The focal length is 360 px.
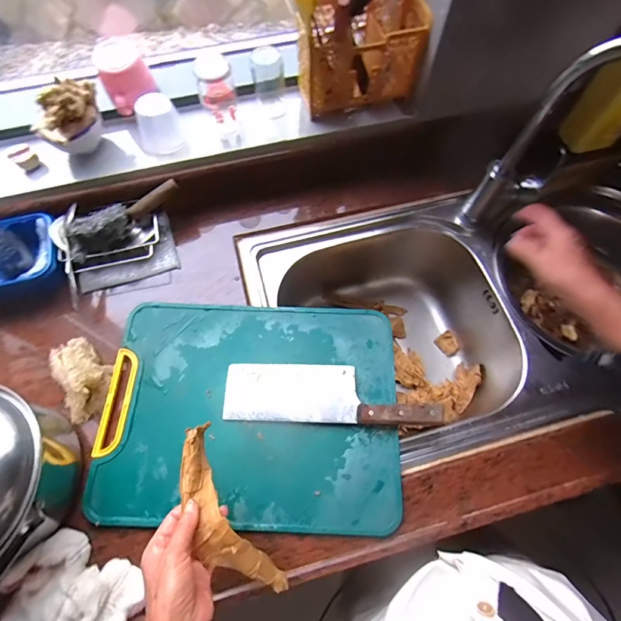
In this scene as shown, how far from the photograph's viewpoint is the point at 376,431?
48.9 cm

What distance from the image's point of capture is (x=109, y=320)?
23.17 inches

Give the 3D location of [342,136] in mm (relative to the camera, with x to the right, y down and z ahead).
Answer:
(53, -288, 600)

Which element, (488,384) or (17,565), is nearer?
(17,565)

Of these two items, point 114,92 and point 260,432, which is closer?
point 260,432

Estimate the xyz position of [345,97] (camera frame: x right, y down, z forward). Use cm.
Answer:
(5.9, -35.8, 61.1)

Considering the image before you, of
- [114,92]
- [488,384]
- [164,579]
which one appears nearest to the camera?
[164,579]

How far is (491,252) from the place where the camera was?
0.644 metres

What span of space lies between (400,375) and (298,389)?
0.294 metres

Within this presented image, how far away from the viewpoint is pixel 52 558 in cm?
42.1

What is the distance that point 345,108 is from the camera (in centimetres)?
62.4

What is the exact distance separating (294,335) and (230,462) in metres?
0.194

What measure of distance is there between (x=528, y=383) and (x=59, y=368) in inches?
26.20

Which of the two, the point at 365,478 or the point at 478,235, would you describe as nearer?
the point at 365,478

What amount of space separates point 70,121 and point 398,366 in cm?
68.2

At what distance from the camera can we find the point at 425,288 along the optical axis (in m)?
0.784

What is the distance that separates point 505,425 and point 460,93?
0.955 metres

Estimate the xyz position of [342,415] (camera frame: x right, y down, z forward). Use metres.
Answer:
(0.044, 0.141, 0.490)

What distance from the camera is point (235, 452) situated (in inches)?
18.93

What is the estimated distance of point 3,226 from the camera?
1.873ft

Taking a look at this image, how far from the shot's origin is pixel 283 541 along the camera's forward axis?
1.471 feet

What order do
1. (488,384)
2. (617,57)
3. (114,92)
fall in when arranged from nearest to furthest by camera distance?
(617,57), (114,92), (488,384)

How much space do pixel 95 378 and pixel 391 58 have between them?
648 millimetres
